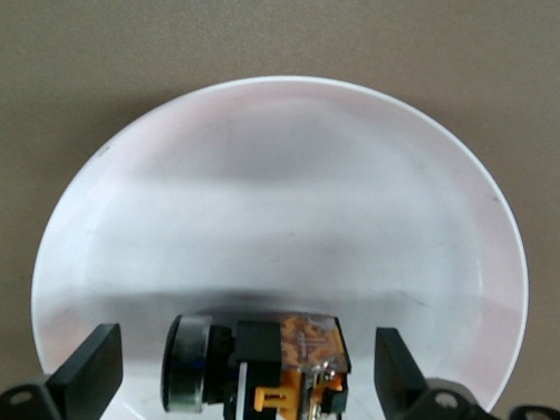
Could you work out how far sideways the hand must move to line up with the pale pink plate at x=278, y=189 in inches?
right 0.4
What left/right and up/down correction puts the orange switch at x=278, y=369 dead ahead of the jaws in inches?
right 0.4 / down 0.1
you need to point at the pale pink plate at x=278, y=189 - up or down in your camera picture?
up
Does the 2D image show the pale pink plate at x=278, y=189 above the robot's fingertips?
yes
